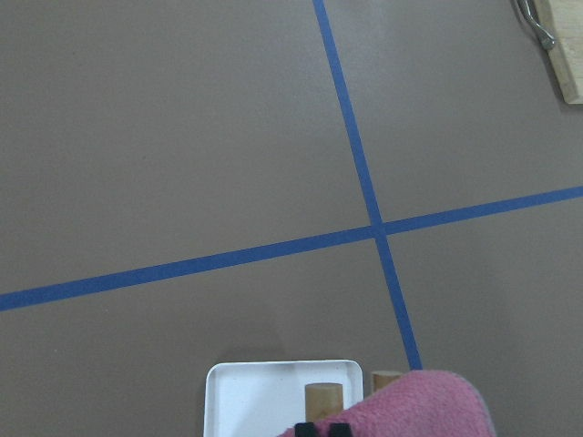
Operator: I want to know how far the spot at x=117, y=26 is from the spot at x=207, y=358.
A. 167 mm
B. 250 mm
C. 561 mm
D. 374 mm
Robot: B
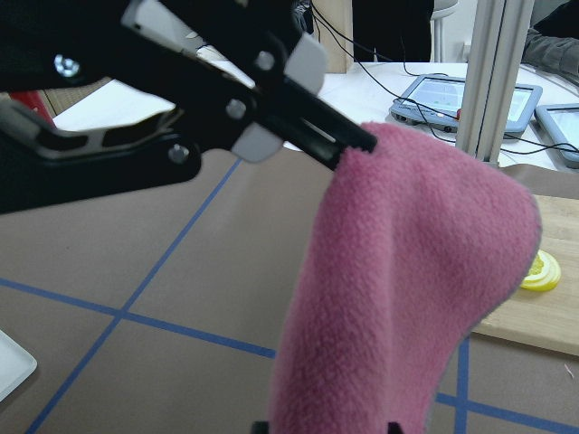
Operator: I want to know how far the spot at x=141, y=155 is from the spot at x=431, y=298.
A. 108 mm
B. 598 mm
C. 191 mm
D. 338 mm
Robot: A
